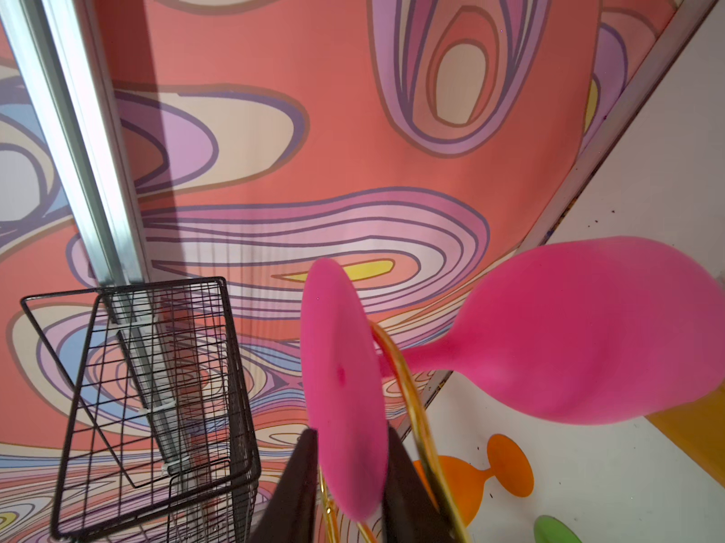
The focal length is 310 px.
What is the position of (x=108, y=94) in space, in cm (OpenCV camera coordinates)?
(-14.4, -9.4, 16.2)

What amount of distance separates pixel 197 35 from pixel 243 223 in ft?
0.442

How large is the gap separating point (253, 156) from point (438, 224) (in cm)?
22.1

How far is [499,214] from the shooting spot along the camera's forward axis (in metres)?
0.391

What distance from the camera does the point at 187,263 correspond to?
0.924ft

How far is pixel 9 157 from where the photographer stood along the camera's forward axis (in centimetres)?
18.5

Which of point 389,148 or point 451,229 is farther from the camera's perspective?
point 451,229

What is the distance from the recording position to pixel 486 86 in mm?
276

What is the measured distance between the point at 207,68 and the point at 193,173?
0.073 meters

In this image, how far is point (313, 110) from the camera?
23.7 centimetres

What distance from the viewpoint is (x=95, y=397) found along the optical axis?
1.154 ft

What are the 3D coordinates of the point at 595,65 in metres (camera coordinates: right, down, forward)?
(0.218, -0.181, 0.301)

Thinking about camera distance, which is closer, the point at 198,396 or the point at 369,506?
the point at 369,506

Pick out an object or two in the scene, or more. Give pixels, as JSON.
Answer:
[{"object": "pink wine glass", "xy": [585, 329]}]

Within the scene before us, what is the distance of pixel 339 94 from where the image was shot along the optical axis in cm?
23.6

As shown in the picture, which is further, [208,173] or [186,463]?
[186,463]

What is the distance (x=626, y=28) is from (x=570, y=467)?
0.434 meters

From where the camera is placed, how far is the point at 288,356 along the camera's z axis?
1.439 feet
